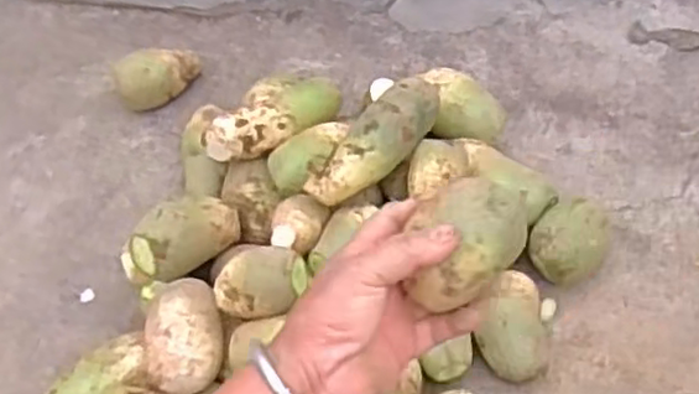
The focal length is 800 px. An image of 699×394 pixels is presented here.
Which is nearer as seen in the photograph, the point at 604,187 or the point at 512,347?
the point at 512,347

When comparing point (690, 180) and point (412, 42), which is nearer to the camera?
point (690, 180)

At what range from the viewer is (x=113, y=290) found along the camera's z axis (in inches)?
34.02

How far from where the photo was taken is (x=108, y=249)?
0.881 metres

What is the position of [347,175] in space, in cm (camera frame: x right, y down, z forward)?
(-0.2, -2.1, 75.6)

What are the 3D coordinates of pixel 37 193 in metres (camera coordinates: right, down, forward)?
(-0.356, -0.004, 0.934)

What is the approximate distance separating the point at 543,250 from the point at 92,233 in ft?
1.588

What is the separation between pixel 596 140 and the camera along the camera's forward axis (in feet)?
2.956

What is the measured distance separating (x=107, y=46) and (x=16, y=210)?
0.241m

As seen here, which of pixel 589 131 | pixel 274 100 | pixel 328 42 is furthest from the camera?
pixel 328 42

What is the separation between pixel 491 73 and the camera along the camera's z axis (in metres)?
0.962

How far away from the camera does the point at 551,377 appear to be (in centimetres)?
77.8

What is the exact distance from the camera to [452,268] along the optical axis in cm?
41.8

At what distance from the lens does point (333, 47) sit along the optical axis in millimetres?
1006

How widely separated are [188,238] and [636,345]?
442mm

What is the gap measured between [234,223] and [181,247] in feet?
0.194

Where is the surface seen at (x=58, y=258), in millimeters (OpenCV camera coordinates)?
(-314, 65, 887)

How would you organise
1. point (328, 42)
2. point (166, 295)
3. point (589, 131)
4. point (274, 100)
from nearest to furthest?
point (166, 295) → point (274, 100) → point (589, 131) → point (328, 42)

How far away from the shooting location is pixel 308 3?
1045mm

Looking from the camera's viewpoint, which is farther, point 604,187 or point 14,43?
point 14,43

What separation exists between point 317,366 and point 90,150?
65.3 cm

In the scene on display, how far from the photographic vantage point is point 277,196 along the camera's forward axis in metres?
0.823

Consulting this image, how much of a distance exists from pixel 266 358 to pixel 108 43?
751 mm
